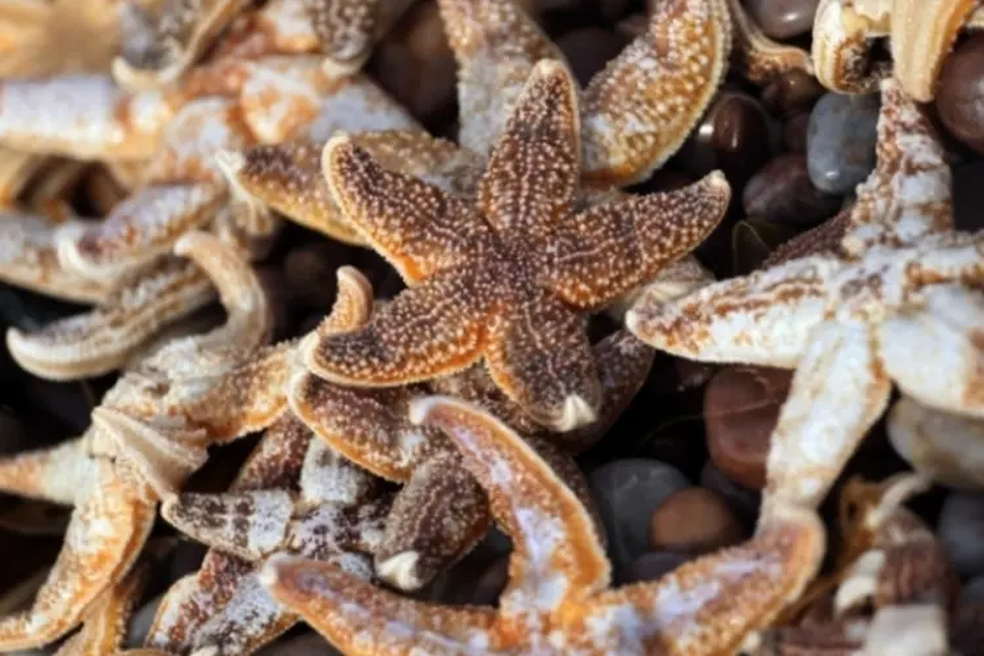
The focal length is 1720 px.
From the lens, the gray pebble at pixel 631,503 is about 41.2 cm away.
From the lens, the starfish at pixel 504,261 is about 42.1 cm away.
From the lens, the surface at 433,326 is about 41.1 cm away.
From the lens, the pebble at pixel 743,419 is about 39.7 cm away.
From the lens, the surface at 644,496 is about 41.3 cm away.
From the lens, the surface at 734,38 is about 46.7 cm away.
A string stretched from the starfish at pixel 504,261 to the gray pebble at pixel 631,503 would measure 6.6 cm.
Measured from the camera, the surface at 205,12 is 52.2 cm away.
